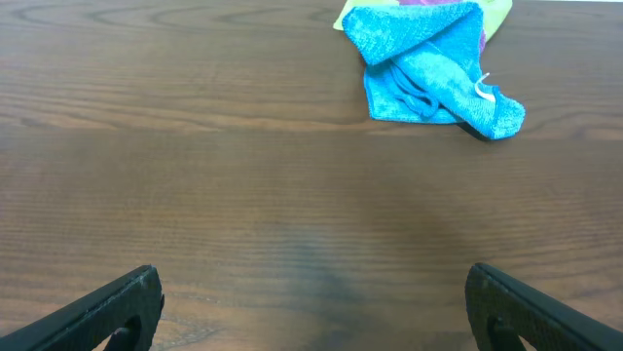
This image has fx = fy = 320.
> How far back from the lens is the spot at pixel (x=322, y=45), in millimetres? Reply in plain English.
The range from the camera to the spot at pixel (x=322, y=45) is 423 millimetres.
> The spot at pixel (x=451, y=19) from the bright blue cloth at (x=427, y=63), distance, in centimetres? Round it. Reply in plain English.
The actual distance between the spot at pixel (x=451, y=19) and the bright blue cloth at (x=427, y=63) is close to 5 centimetres.
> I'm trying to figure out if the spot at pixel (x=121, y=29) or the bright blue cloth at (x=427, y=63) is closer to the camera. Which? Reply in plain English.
When the spot at pixel (x=121, y=29) and the bright blue cloth at (x=427, y=63) are compared by distance to the camera, the closer is the bright blue cloth at (x=427, y=63).
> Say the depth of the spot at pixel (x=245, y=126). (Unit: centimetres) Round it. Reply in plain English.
The camera is separated from the spot at pixel (x=245, y=126) by 32 centimetres.
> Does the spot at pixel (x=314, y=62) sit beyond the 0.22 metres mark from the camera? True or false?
True
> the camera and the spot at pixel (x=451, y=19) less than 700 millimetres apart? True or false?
True
